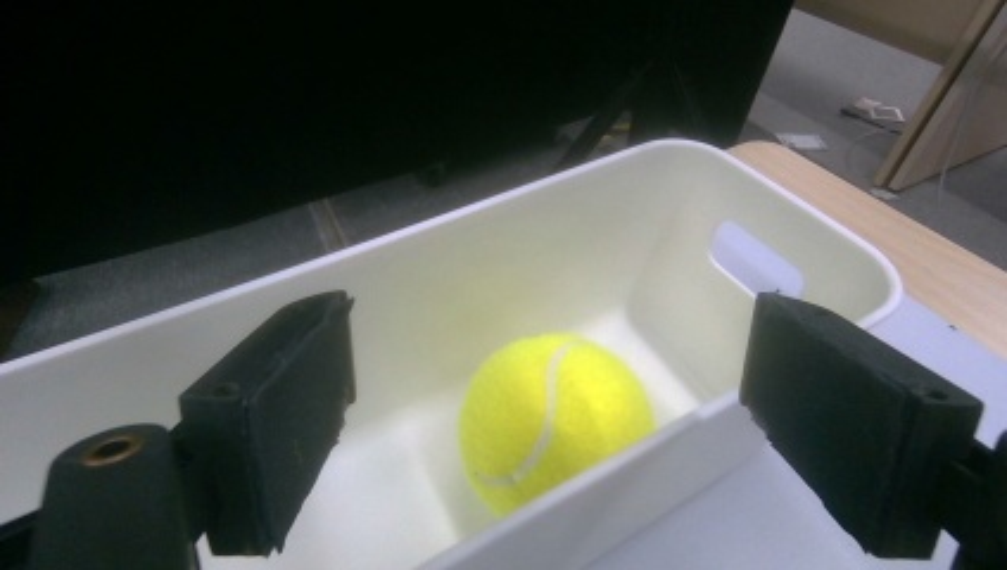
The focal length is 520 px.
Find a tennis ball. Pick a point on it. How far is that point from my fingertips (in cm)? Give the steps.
Where the fingertips would meet: pixel (543, 314), depth ≈ 11.2 cm
Tennis ball: pixel (554, 407), depth ≈ 15.9 cm
Ahead = object depth − fingertip depth = 15.9 − 11.2 = 4.7 cm
Right of the fingertips ≈ 0.7 cm
Down from the fingertips ≈ 3.1 cm
Distance = √(ahead² + right² + down²) = √(4.7² + 0.7² + 3.1²) = 5.7 cm
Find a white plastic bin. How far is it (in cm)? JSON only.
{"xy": [623, 252], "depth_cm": 22.7}
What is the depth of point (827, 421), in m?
0.074
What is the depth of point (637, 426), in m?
0.164
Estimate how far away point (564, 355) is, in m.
0.167
